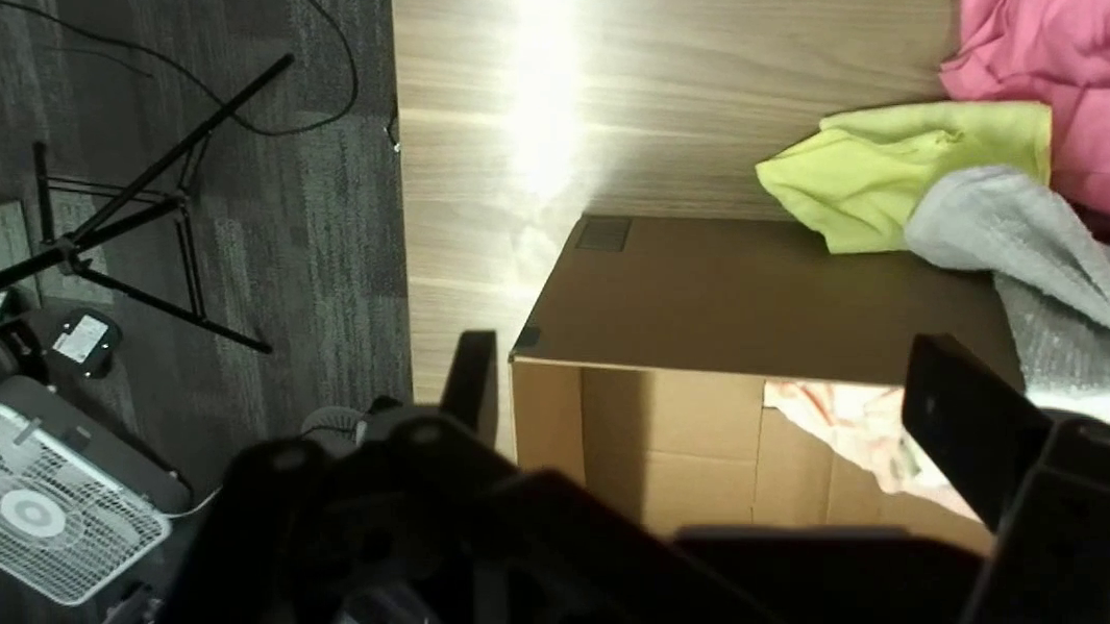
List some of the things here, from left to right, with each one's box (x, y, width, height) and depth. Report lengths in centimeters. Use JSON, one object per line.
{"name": "cardboard box", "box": [512, 218, 510, 331], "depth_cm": 44.0}
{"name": "yellow cloth", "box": [756, 102, 295, 151], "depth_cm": 60.2}
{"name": "pink cloth", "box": [763, 381, 214, 139], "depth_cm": 66.3}

